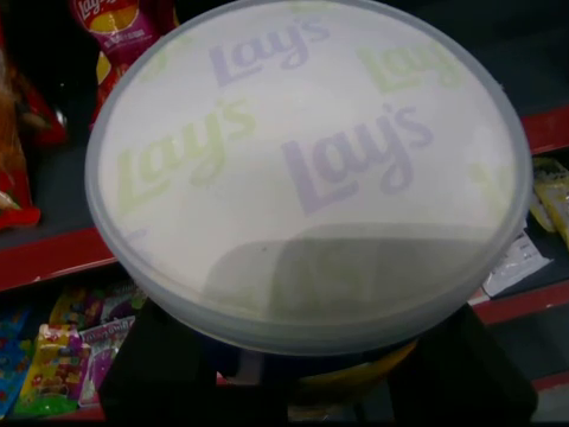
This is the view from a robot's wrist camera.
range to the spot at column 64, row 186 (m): 0.386
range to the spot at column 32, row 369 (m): 0.685
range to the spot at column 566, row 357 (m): 0.978
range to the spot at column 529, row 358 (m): 0.977
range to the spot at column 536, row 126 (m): 0.351
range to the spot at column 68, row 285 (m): 0.788
